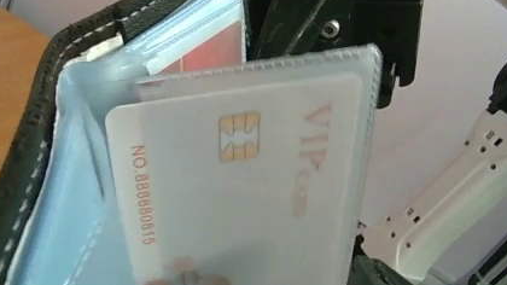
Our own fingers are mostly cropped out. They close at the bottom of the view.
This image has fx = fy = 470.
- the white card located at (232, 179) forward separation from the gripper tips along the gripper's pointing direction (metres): 0.011
